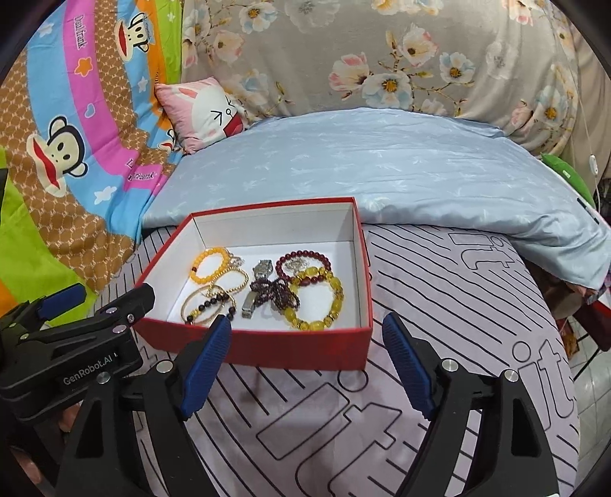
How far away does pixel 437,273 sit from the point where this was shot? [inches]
Approximately 10 in

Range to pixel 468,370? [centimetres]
Approximately 16 cm

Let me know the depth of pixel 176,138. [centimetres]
Approximately 74 cm

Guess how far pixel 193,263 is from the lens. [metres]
Approximately 0.31 m

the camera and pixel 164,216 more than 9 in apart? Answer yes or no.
Yes

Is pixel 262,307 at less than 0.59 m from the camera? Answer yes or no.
Yes

